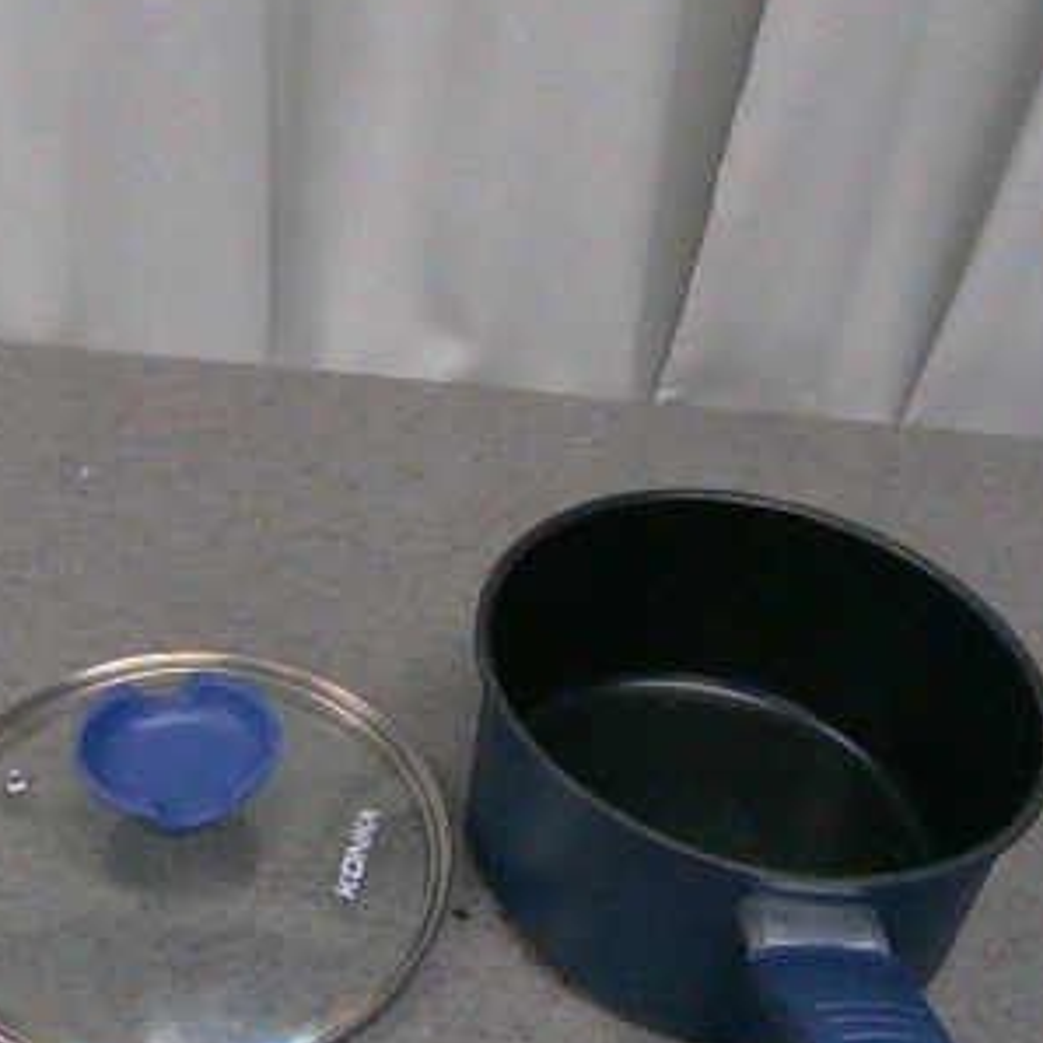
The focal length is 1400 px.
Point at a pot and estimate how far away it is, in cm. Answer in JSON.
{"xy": [768, 743], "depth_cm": 50.3}
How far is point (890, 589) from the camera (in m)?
0.471
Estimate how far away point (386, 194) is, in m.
0.677
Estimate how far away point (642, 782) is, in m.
0.484
